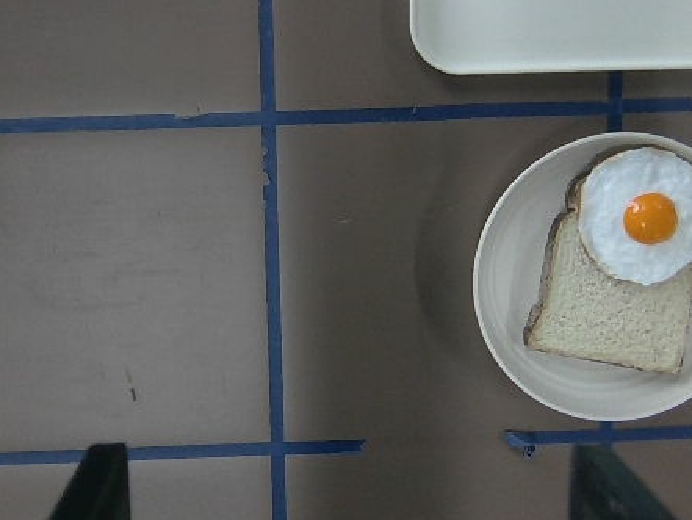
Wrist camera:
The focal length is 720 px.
Prompt: Cutting the print down the middle and keeping only the right piece, would you still have most of the plate at (591, 390)?
Response: Yes

Prompt: Suppose a fan blew on the bread at (591, 315) from the side that faces away from the centre of the picture. Which way would it get pushed, left or right?
Response: Left

